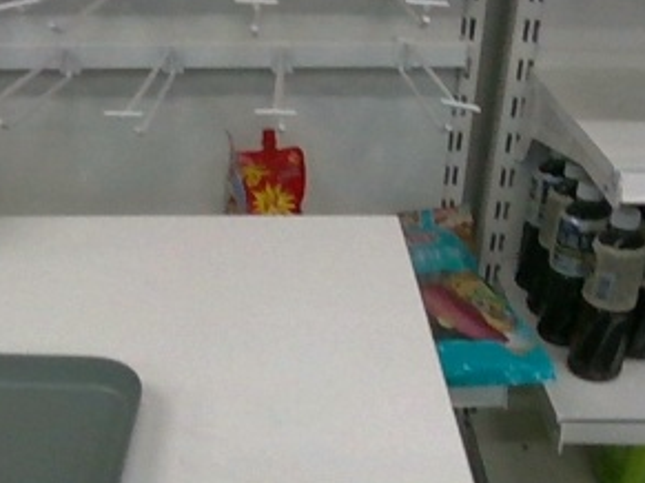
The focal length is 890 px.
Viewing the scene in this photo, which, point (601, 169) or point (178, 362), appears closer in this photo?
point (178, 362)

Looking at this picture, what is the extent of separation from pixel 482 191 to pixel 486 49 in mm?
192

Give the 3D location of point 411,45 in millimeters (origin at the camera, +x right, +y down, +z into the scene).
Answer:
(106, -235, 1108)

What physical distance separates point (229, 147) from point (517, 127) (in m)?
0.367

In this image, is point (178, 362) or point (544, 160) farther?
point (544, 160)

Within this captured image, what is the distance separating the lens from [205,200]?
3.868ft

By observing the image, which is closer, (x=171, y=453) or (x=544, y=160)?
(x=171, y=453)

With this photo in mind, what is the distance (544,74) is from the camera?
110.8 centimetres

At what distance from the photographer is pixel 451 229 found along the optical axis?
45.60 inches

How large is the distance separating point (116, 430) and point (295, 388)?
0.356ft

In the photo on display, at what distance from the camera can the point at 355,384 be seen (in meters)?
0.524

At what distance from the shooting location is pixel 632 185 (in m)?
0.853

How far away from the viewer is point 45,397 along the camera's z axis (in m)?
0.490

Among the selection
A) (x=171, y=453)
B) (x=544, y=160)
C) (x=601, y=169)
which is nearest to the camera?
(x=171, y=453)

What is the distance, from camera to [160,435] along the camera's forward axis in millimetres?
472

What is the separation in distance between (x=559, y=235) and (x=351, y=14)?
0.360 metres

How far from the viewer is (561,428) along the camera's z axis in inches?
38.01

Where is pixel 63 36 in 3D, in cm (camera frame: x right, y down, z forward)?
(-30.9, -24.3, 107.0)

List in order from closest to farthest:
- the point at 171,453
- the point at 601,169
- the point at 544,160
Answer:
the point at 171,453, the point at 601,169, the point at 544,160

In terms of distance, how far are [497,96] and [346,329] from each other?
66.0 centimetres

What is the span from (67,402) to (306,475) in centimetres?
14.3

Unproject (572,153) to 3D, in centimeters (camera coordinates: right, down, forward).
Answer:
(26.4, -9.1, 96.5)

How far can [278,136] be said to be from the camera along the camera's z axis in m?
1.147
